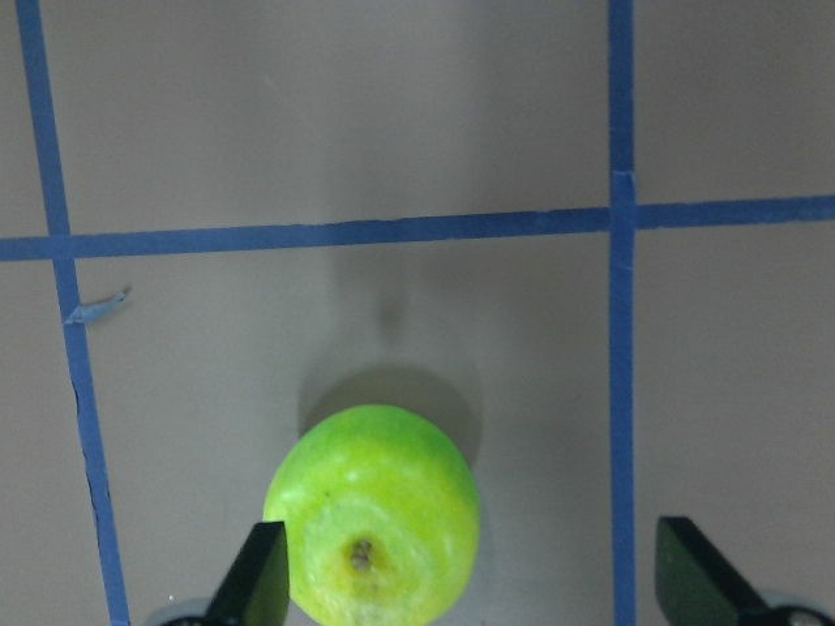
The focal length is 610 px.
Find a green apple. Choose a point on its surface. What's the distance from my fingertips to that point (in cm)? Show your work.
Where the fingertips would meet: at (467, 532), depth ≈ 16.0 cm
Green apple: at (372, 496), depth ≈ 20.9 cm
Forward = object depth - fingertip depth = 20.9 - 16.0 = 4.9 cm
Right of the fingertips ≈ -2.9 cm
Down from the fingertips ≈ 0.5 cm
Distance = √(forward² + right² + down²) = √(4.9² + (-2.9)² + 0.5²) = 5.7 cm
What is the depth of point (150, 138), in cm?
24.8
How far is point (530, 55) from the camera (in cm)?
23.5
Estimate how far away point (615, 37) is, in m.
0.23
